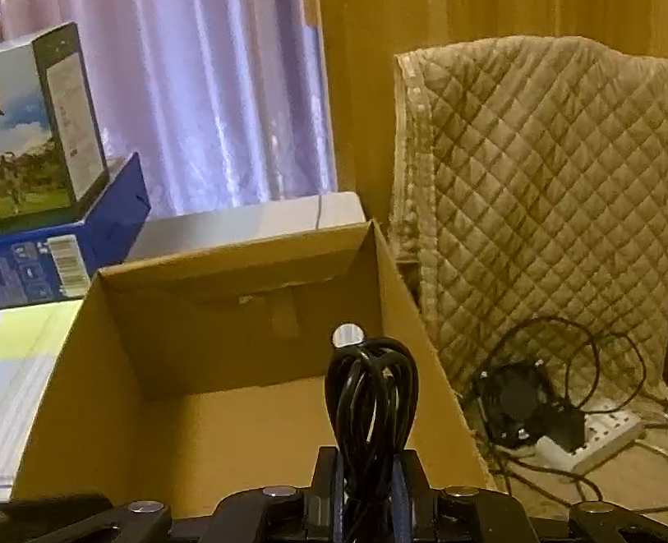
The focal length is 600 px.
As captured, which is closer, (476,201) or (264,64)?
(476,201)

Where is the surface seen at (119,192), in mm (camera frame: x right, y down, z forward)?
(-262, -99, 720)

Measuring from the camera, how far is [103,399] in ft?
1.28

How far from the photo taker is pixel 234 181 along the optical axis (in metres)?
1.65

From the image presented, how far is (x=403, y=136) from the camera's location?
0.75 metres

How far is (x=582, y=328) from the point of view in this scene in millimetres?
828

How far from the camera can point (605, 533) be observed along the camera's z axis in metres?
0.07

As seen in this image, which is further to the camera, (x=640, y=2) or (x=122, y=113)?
(x=122, y=113)

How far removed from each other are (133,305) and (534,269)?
546mm

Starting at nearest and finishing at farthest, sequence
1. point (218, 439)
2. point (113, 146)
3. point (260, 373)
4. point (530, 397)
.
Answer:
1. point (218, 439)
2. point (260, 373)
3. point (530, 397)
4. point (113, 146)

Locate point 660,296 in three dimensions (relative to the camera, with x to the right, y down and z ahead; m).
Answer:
(0.475, 0.031, 0.811)

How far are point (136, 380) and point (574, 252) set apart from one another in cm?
58.6

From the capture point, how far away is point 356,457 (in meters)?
0.13

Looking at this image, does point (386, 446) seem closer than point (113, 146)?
Yes

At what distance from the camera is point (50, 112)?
0.56 m

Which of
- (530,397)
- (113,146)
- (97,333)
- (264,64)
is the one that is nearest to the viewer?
(97,333)

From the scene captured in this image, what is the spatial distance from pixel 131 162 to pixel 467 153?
428 mm

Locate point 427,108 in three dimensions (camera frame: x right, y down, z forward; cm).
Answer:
(10.7, -19.1, 69.6)

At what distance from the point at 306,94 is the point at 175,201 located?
18.80 inches

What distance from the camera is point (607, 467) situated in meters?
0.75

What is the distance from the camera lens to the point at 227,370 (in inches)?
18.98

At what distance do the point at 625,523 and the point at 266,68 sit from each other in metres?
1.52

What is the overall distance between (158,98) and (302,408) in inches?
51.13
